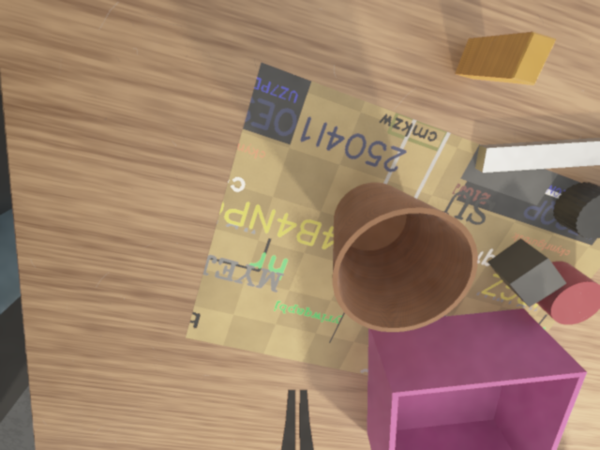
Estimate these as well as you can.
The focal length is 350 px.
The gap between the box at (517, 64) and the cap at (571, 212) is 120 millimetres.
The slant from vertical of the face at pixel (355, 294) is 10°.
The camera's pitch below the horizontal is 64°.
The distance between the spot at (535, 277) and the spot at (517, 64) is 166 millimetres.
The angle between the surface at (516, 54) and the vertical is 1°.
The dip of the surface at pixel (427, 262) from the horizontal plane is 81°.
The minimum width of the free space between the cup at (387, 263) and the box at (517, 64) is 72 millimetres.
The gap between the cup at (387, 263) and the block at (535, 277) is 76 millimetres.
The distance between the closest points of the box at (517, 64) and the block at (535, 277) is 137 millimetres.
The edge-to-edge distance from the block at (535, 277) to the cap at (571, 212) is 28 millimetres.
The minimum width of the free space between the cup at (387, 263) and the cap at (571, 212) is 110 millimetres.
